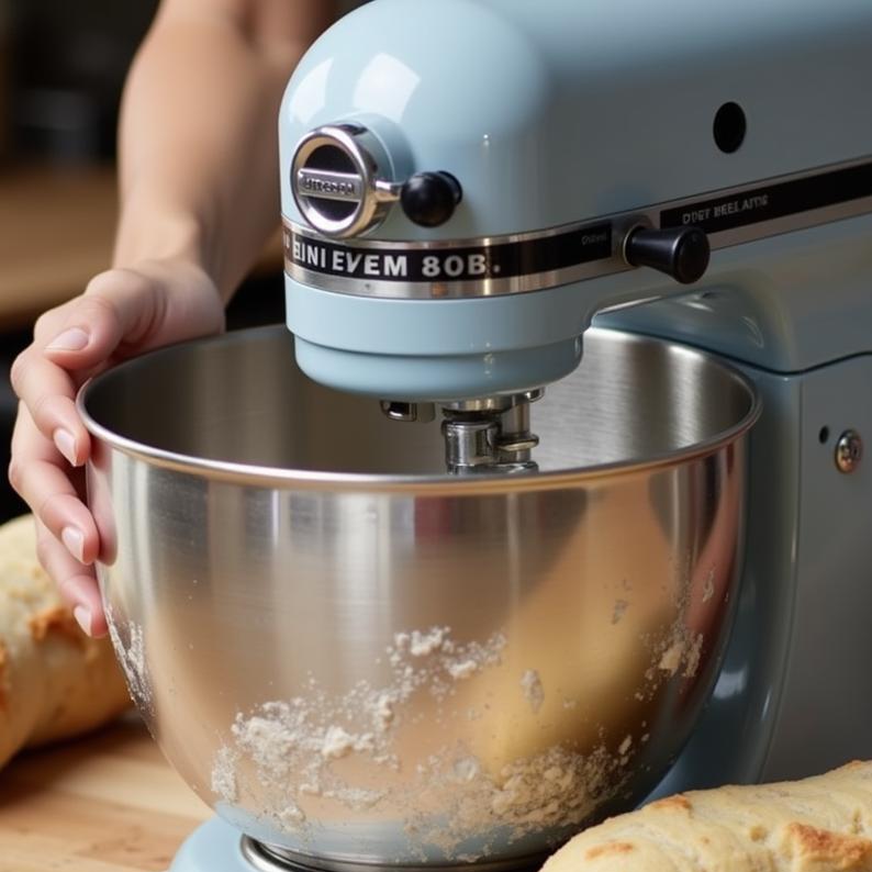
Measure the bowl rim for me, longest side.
approximately 21.2 cm

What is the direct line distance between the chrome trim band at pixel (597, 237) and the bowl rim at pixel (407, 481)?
approximately 11.9 cm

